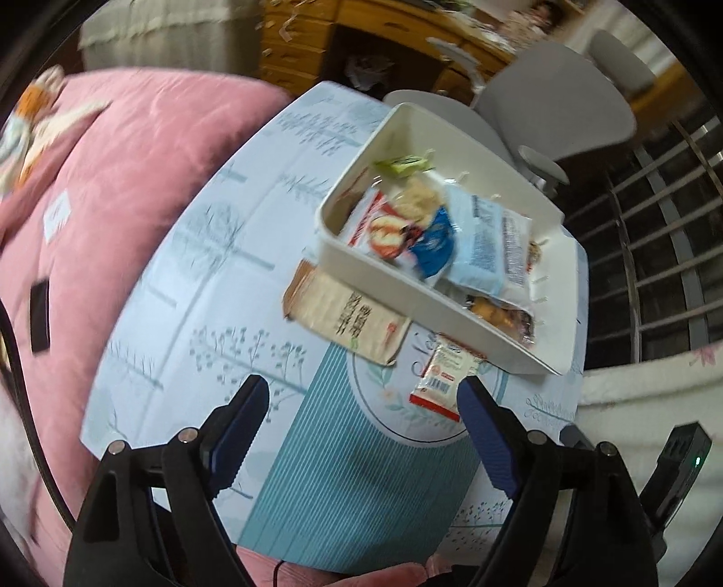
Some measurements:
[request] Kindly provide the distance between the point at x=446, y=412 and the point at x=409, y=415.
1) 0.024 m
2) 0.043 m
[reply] 2
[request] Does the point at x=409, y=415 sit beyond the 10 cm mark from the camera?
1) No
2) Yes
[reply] 2
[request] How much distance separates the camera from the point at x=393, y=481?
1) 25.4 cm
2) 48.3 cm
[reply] 1
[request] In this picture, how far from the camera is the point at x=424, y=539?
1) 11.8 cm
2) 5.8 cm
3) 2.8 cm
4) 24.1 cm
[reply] 4
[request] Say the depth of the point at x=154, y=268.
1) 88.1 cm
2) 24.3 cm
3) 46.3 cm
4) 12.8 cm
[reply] 2
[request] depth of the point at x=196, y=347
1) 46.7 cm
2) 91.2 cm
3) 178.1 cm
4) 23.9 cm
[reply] 4
